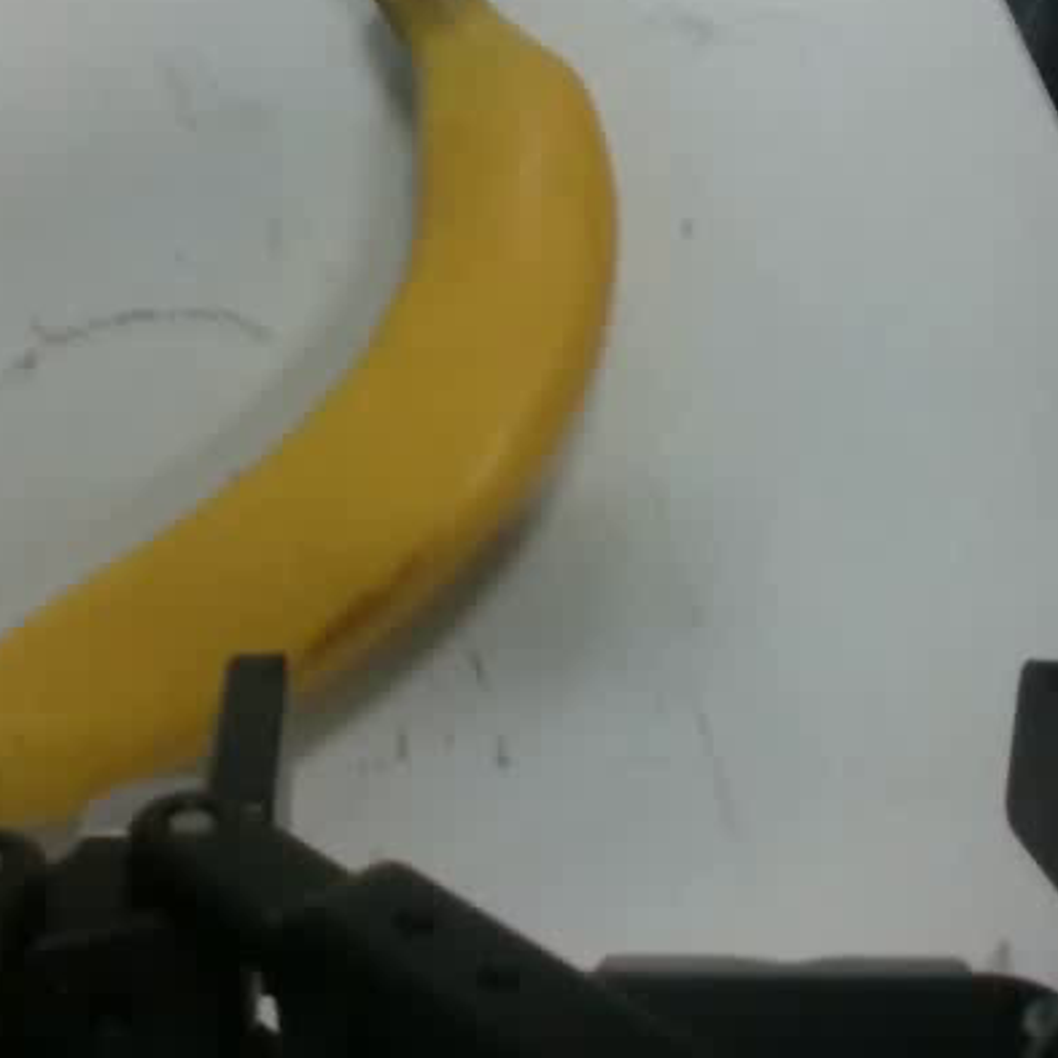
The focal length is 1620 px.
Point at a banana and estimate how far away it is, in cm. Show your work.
Position in the image: (305, 561)
Opposite edges: (119, 784), (546, 51)
Size in the image = √((546 - 119)² + (784 - 51)²) = 848 px
Physical size ≈ 15.2 cm
Depth = focal length · physical size / size in the image = 1620 · 15.2 / 848 = 29.0 cm
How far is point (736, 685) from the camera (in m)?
0.307
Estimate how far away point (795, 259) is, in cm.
31.9
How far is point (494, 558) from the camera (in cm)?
31.7
